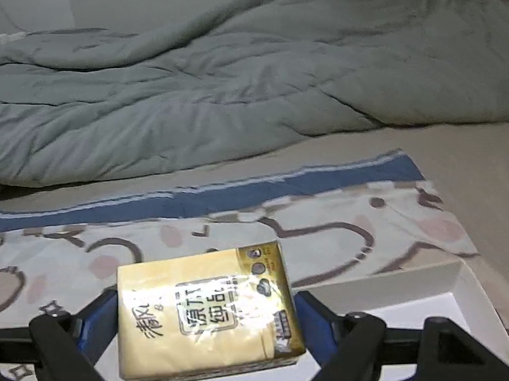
I'm trying to tell which is farther from the camera, the white open box or the rumpled grey duvet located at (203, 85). -> rumpled grey duvet
The yellow tissue pack: how wide? Report lengths in metres. Leave out the unit. -> 0.061
